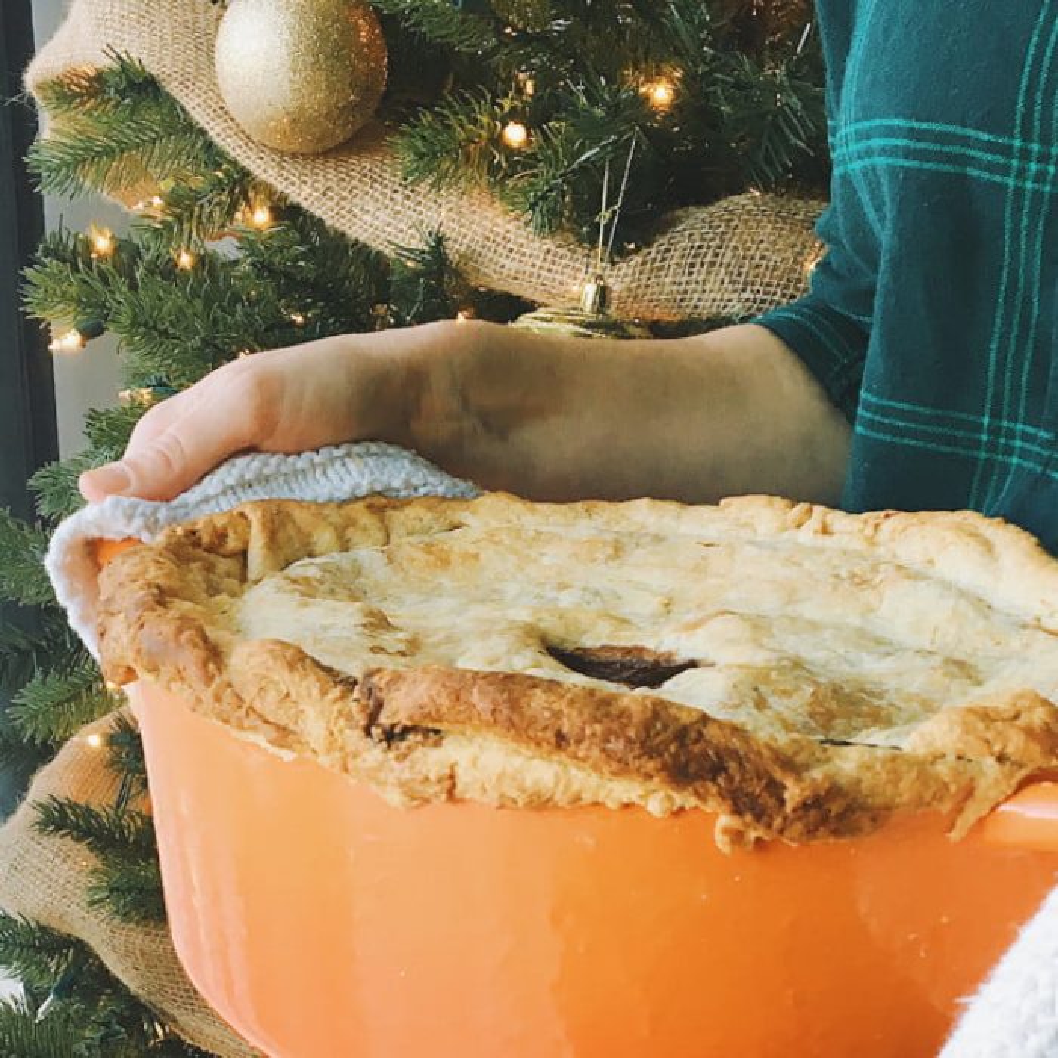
**Tell me: the spot at (x=683, y=854) or the glitter ornament at (x=584, y=318), which is nearer the camera?**
spot at (x=683, y=854)

**Tell me: the spot at (x=380, y=857) or the spot at (x=981, y=298), which is nearer the camera?**
spot at (x=380, y=857)

**Need depth of the spot at (x=355, y=875) from the camera. Report lengths in meters.**
0.524

**how far between the spot at (x=683, y=854) and the glitter ornament at (x=584, y=318)
Report lengths in meters.**
0.455

